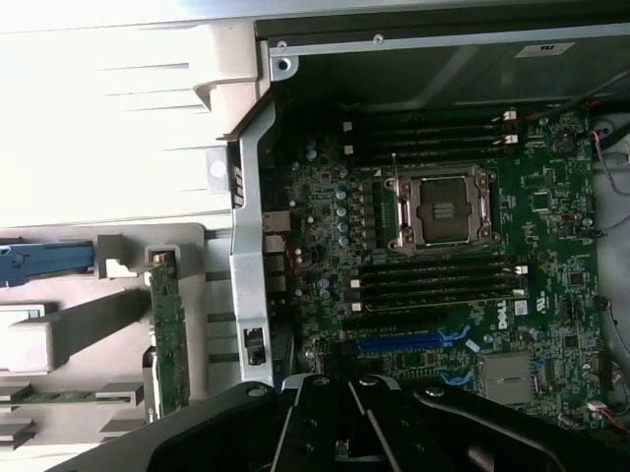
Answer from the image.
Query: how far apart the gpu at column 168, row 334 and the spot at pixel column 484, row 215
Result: Around 28.9 centimeters.
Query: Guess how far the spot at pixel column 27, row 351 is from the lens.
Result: Around 22.4 centimeters.
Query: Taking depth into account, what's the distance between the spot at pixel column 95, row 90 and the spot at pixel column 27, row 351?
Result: Around 25.2 centimeters.
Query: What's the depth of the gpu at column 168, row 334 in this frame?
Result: Around 31.0 centimeters.
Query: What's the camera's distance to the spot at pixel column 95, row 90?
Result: Around 36.2 centimeters.
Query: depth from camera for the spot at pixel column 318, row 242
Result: Around 34.9 centimeters.
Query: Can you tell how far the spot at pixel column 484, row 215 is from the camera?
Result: Around 34.6 centimeters.
